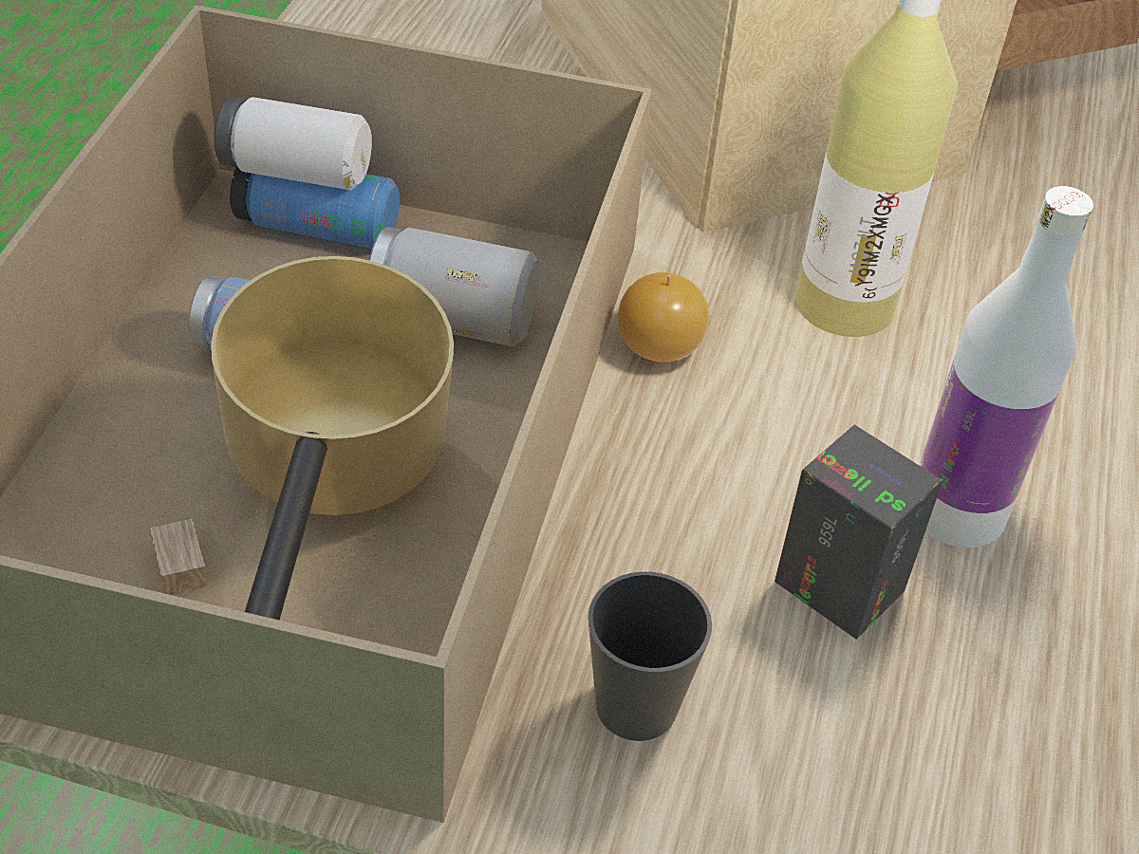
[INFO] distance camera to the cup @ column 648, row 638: 105.9 centimetres
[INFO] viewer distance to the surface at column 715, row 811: 101.4 centimetres
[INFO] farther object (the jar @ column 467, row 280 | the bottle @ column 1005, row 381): the jar
